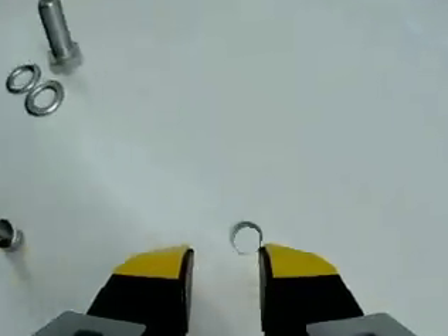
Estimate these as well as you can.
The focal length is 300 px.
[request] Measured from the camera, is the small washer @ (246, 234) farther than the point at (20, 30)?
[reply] no
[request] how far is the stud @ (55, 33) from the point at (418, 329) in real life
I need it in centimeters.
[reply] 35 centimeters
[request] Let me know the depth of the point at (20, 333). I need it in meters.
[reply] 0.13 meters
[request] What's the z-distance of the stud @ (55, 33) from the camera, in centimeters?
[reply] 19 centimeters
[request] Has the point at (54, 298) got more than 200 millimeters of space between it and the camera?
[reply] no
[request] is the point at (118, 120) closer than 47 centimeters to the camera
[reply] yes
